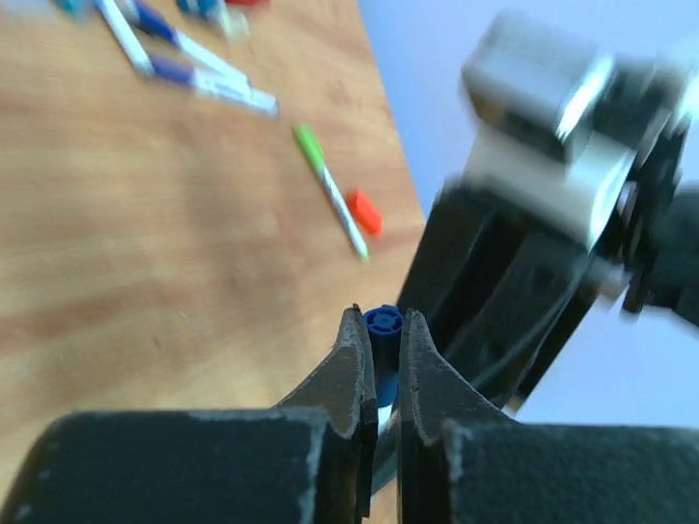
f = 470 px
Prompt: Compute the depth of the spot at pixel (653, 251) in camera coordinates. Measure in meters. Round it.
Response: 0.21 m

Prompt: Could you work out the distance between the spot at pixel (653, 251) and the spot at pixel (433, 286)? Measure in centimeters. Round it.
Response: 12 cm

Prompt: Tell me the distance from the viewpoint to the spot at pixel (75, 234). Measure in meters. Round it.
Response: 0.24 m

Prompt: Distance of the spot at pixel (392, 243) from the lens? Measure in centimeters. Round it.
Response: 57 cm

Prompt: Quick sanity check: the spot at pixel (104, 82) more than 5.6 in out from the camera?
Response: yep

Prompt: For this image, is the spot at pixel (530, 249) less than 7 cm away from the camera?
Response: nope

